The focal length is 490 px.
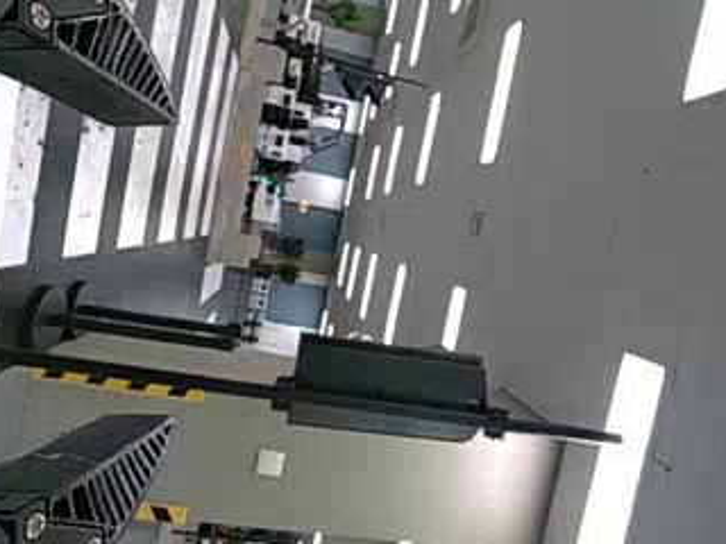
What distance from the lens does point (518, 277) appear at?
3.428m

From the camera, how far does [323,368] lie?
1.697m

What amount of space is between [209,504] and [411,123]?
6.266 metres

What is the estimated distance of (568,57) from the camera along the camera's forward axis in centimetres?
327.1

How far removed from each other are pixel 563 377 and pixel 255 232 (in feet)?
17.966

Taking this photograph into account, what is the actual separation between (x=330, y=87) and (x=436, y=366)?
26.657 feet

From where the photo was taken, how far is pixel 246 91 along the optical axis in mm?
6612

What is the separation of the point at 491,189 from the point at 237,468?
2.958m

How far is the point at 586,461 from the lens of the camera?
2385 millimetres

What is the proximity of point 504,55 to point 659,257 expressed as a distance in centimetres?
283.4

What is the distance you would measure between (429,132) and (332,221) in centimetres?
291.9

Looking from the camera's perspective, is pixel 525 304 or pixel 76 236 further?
pixel 525 304

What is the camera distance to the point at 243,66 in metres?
6.155

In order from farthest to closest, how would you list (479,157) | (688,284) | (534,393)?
(479,157) > (534,393) > (688,284)

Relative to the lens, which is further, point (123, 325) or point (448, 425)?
point (123, 325)

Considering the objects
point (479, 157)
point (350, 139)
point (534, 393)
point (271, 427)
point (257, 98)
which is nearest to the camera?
point (271, 427)

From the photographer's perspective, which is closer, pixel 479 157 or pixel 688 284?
pixel 688 284

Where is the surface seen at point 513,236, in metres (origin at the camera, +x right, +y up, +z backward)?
(1.098, 0.258, -3.584)

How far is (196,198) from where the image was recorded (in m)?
4.883

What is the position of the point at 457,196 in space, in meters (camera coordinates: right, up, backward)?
(0.942, 0.765, -4.930)

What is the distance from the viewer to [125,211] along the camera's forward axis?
299.8 centimetres

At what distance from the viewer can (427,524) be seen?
2.444m

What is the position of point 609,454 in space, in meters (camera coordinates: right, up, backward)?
(1.130, -0.840, -2.252)
